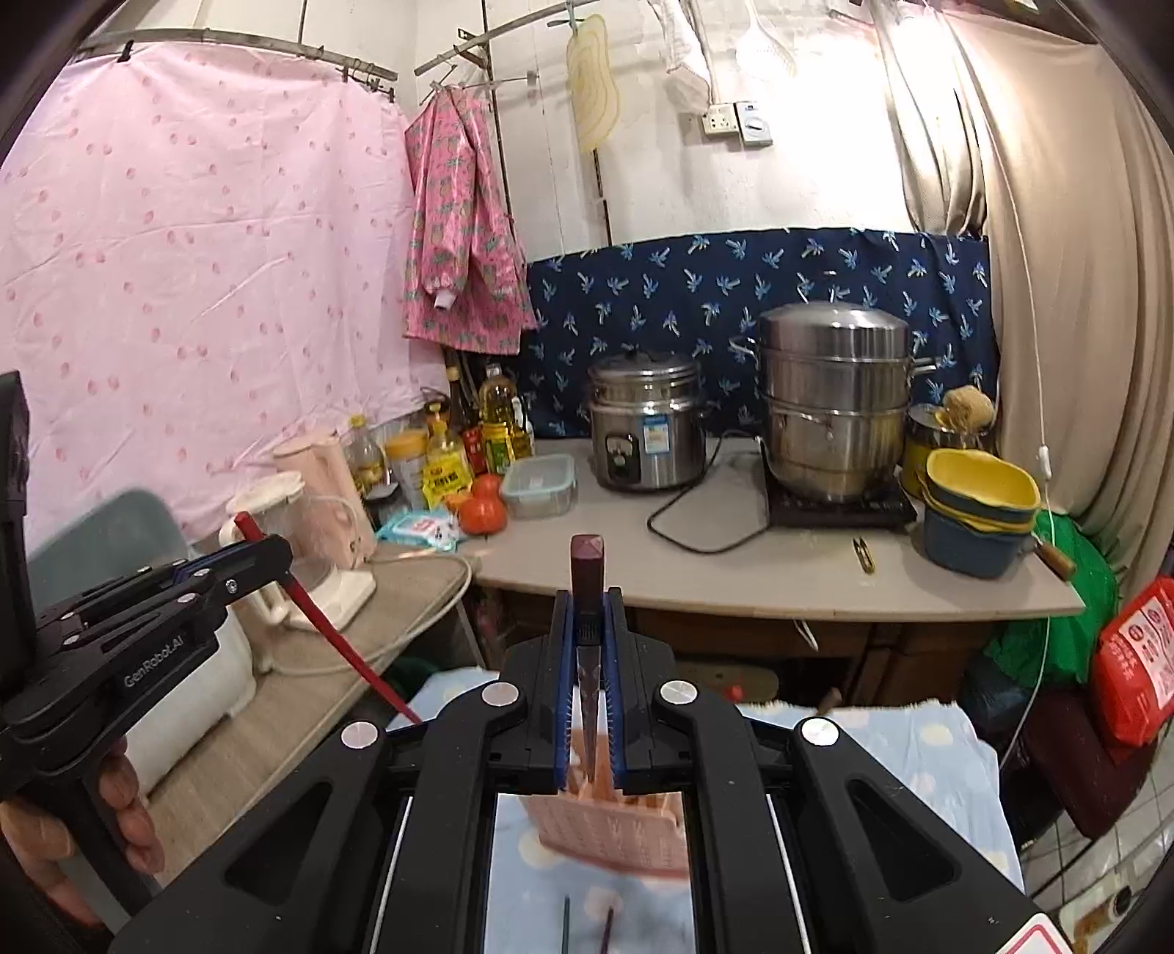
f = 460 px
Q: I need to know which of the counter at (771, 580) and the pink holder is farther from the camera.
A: the counter
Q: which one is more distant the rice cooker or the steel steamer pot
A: the rice cooker
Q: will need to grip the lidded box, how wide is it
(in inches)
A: 6.0 in
